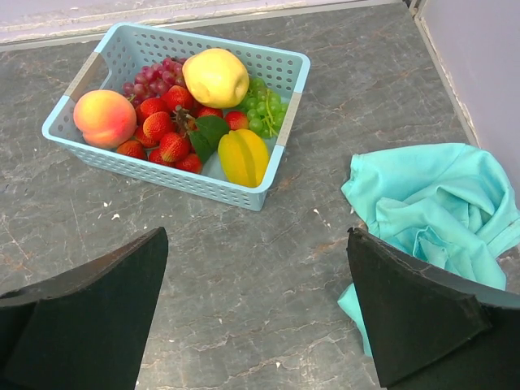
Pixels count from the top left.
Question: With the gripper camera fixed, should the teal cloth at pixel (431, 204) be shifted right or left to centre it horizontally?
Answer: left

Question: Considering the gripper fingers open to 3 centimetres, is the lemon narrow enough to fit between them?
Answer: no

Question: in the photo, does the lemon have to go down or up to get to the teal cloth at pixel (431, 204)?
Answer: down

